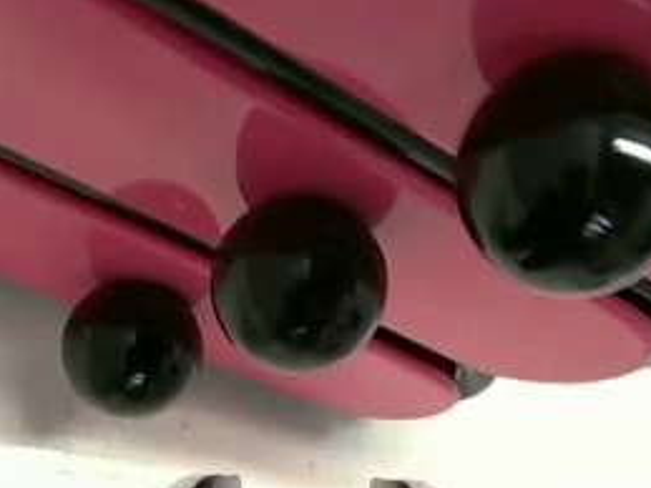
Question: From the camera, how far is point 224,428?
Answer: 10.5 inches

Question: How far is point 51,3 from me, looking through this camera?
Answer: 5.3 inches

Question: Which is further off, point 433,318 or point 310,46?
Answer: Point 433,318

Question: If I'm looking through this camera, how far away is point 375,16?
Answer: 5.1 inches

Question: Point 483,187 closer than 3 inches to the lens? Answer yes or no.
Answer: No

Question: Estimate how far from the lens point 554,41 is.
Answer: 5.0 inches

